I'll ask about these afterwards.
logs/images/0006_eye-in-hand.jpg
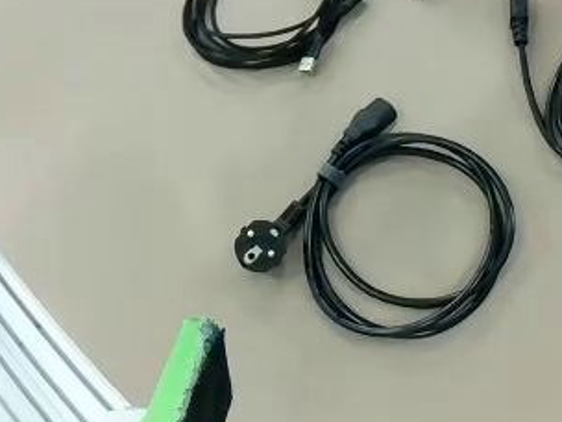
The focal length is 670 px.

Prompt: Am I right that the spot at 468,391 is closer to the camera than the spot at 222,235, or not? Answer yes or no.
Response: yes

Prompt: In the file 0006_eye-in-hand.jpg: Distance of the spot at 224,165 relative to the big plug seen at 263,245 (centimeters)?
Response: I get 10.5 centimetres.

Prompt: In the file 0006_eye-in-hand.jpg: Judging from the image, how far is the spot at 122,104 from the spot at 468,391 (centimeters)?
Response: I get 38.4 centimetres.

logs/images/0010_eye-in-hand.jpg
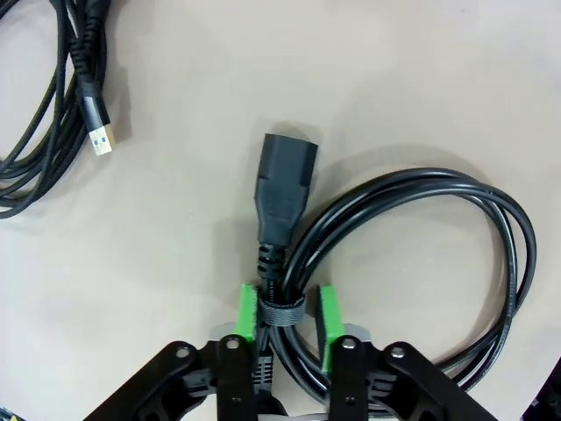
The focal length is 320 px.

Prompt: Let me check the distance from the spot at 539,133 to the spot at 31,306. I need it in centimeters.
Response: They're about 33.2 centimetres apart.

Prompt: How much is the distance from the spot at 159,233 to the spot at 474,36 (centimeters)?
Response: Close to 18.2 centimetres.

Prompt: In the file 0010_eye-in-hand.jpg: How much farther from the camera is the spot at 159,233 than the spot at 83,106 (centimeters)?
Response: 3.0 centimetres more distance.

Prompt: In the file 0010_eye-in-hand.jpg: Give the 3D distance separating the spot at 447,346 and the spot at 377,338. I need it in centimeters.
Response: roughly 5.0 centimetres

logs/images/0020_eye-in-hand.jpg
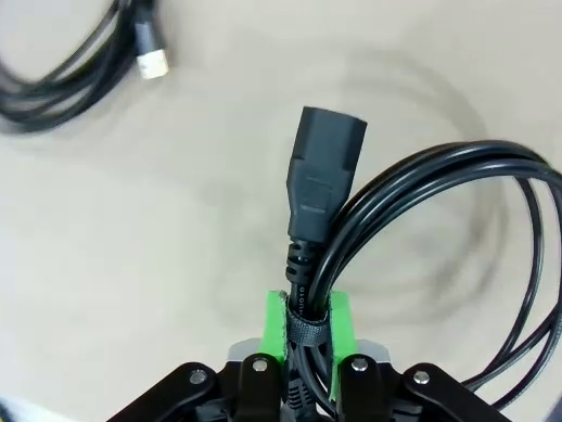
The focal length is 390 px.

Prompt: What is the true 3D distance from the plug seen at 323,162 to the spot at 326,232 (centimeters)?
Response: Estimated: 2.3 centimetres.

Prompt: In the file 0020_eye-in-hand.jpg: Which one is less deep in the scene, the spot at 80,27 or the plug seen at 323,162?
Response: The plug seen at 323,162.

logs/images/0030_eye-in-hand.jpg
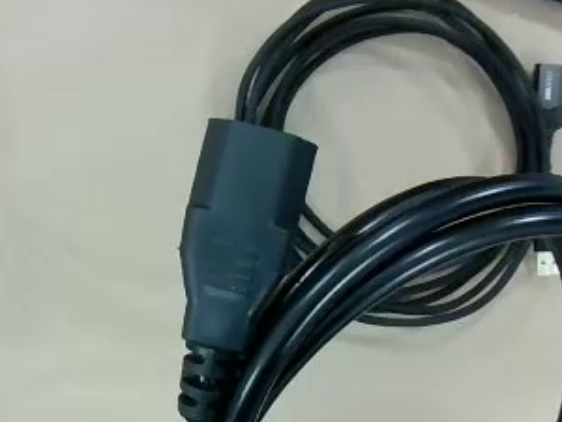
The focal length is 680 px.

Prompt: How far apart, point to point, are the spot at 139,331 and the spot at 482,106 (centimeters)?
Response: Around 19.2 centimetres.

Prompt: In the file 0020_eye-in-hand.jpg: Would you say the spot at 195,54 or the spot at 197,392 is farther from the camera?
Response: The spot at 195,54 sits farther back.

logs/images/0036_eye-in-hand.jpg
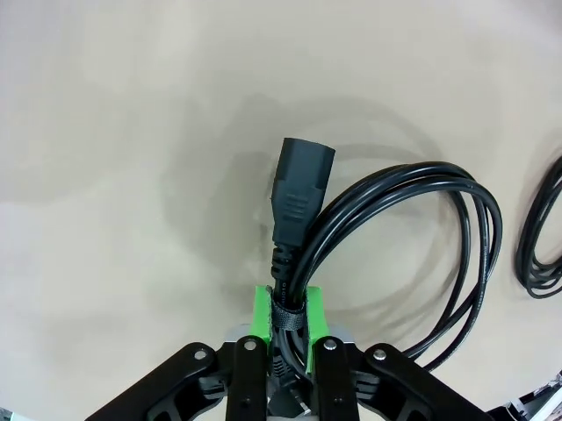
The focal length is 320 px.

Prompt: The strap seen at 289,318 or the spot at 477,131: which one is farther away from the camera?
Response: It would be the spot at 477,131.

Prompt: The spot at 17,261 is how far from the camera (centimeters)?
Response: 14.9 centimetres.

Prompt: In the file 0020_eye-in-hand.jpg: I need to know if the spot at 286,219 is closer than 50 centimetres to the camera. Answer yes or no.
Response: yes

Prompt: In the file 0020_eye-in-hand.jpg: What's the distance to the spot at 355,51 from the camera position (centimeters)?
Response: Estimated at 18.5 centimetres.

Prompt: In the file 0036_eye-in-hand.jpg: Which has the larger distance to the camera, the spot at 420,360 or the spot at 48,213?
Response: Probably the spot at 420,360.

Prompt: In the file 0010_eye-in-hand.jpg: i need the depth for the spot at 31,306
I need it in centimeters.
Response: About 16.6 centimetres from the camera.

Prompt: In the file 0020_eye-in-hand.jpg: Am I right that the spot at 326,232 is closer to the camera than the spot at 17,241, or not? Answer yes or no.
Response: yes

